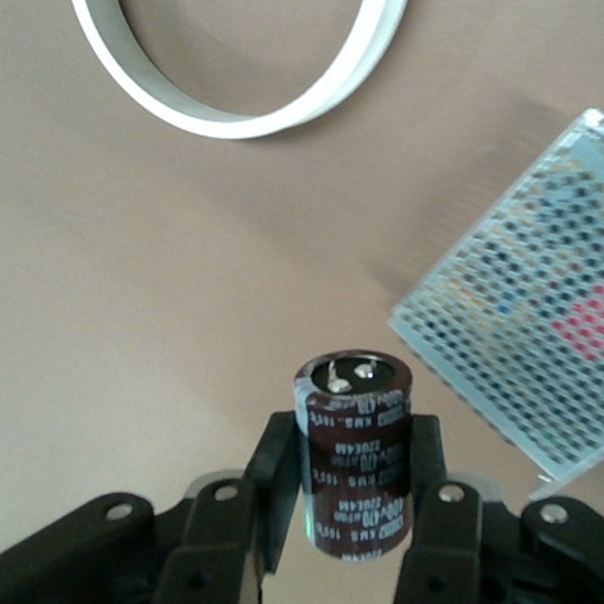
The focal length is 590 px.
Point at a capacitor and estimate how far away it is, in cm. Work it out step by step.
Position in the image: (352, 399)
Edges: (352, 350), (352, 560)
Size in pixels = 560 − 350 = 210 px
Actual size ≈ 5.3 cm
Depth = focal length × actual size / size in pixels = 590 × 5.3 / 210 = 14.9 cm
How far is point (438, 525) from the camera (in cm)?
10.7
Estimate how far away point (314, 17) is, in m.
0.26
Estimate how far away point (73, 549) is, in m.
0.10
